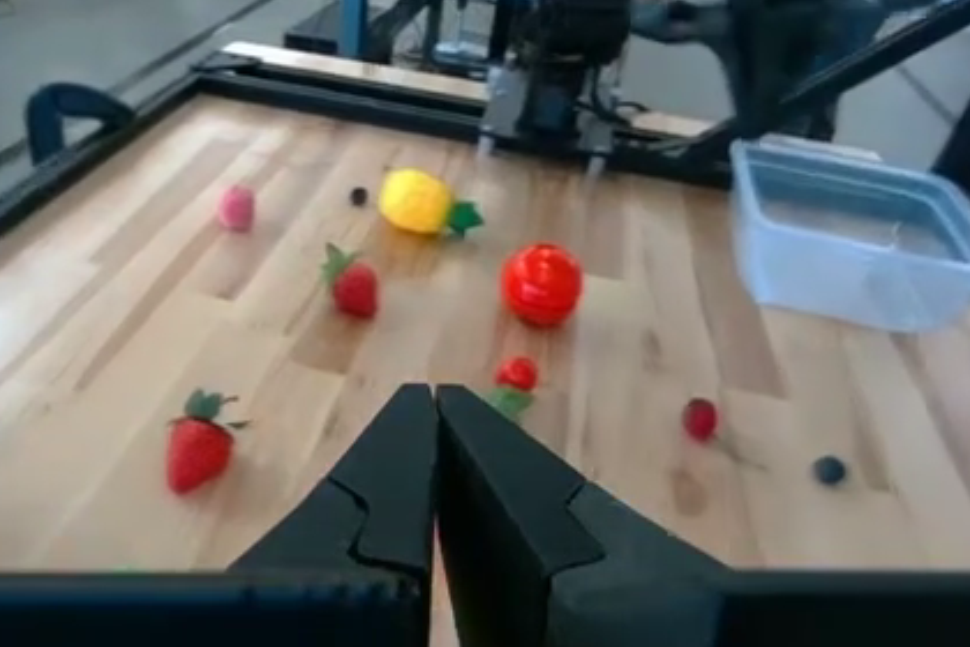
Query: alignment move for the strawberry seen at (197, 447)? Answer in cm.
Result: Left by 9.9 centimeters, down by 13.9 centimeters.
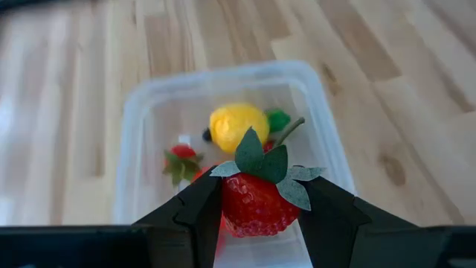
Query: alignment move for the green cap? Answer in cm.
Result: Left by 0.2 centimeters, up by 1.4 centimeters.
